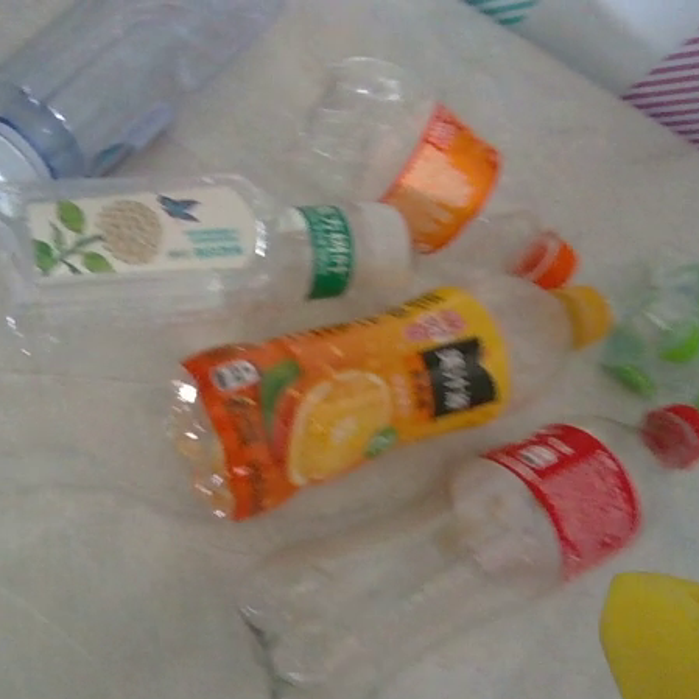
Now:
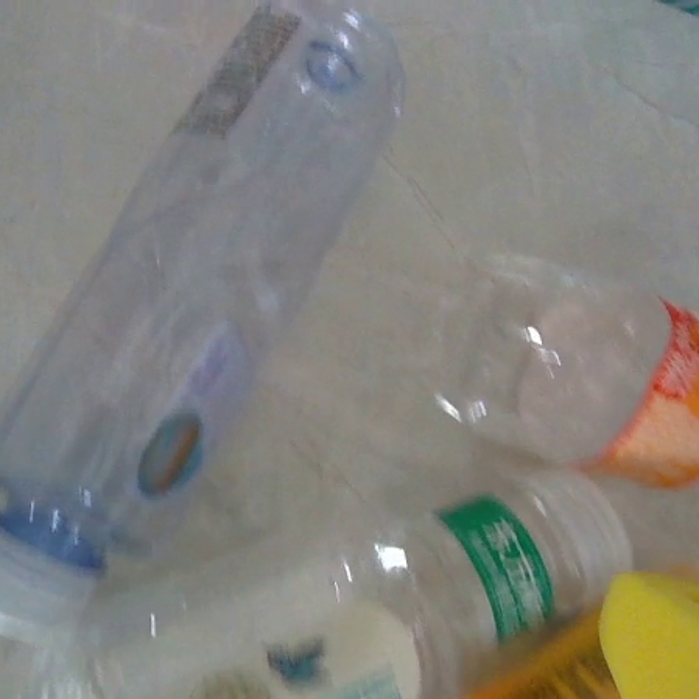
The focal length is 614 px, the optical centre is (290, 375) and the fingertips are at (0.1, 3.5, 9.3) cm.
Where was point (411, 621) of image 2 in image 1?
[259, 219]
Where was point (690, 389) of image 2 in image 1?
[448, 147]
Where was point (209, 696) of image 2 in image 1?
[117, 207]
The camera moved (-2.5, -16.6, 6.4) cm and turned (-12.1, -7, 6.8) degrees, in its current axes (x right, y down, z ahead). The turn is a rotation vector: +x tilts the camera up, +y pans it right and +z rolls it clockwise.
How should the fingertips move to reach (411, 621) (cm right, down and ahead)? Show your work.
In image 1: (259, 219)
Lens distortion: small
Corrected for the turn = (259, 219) rotated by (12.1, 7, -6.8) degrees = (307, 72)
Parallax in y = 72 - 621 = -549 px
Pixels from centre = 72 - 375 = -303 px
Depth = (focal length * move down - pixels from centre * move ahead) / parallax = (614 * (-16.6) - (-303) * 6.4) / (-549) = (-10192.4 - (-1939.2)) / (-549) = -8253.2 / (-549) = 15.0 cm
Right of the camera = (x - centre x) * depth / focal length = (411 - 290) * 15.0 / 614 = 3.0 cm
Down from the camera = (y - centre y) * depth / focal length = (621 - 375) * 15.0 / 614 = 6.0 cm
Offset = (right, down, depth) - fingertips = (3.0, 6.0, 15.0) - (0.1, 3.5, 9.3) = (2.9, 2.5, 5.7) cm
Between the fingers? no
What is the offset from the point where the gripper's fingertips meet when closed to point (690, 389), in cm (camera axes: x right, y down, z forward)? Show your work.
In image 1: (448, 147)
Lens distortion: small
Corrected for the turn = (448, 147) rotated by (12.1, 7, -6.8) degrees = (514, -55)
Parallax in y = -55 - 389 = -444 px
Pixels from centre = -55 - 375 = -430 px
Depth = (focal length * move down - pixels from centre * move ahead) / parallax = (614 * (-16.6) - (-430) * 6.4) / (-444) = (-10192.4 - (-2752)) / (-444) = -7440.4 / (-444) = 16.8 cm
Right of the camera ~ 11.1 cm
Down from the camera ~ 0.4 cm
Offset = (right, down, depth) - fingertips = (11.1, 0.4, 16.8) - (0.1, 3.5, 9.3) = (11.0, -3.1, 7.5) cm
Between the fingers? no
